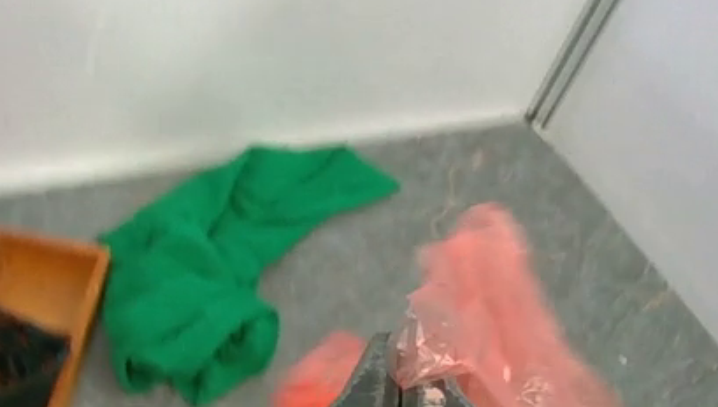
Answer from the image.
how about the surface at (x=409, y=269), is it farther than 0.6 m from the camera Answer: yes
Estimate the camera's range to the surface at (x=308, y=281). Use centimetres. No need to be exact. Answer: 76 cm
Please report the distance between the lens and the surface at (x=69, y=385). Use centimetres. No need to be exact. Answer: 59 cm
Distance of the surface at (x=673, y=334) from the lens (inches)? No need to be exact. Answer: 34 in
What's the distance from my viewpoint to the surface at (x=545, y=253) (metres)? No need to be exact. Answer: 0.89 m
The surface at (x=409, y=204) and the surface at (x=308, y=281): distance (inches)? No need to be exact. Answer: 7 in
